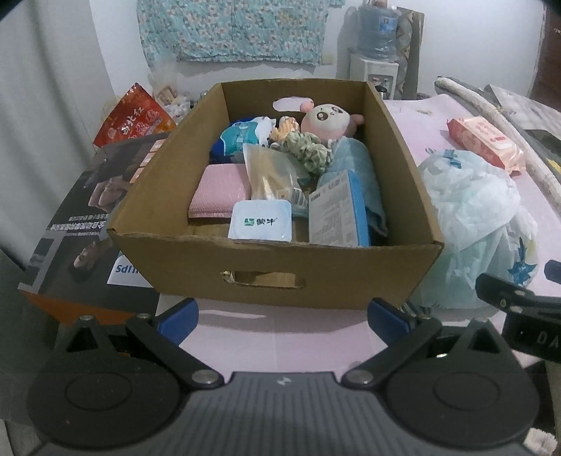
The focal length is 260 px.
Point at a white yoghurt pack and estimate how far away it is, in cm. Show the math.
Position in the image: (261, 221)
Opposite edges: (230, 218), (291, 221)
Span in pixels = √((291 - 230)² + (221 - 218)²) = 61 px
Real span ≈ 6.3 cm
Depth = focal length × real span / span in pixels = 260 × 6.3 / 61 = 26.9 cm
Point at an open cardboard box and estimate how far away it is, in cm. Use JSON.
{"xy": [281, 267], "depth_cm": 20.6}
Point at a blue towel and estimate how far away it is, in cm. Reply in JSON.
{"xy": [354, 158], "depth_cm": 34.1}
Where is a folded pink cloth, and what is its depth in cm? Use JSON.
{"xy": [221, 193], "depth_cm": 33.9}
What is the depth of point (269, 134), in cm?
42.0
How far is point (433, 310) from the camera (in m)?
0.255
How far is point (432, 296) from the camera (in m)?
0.244
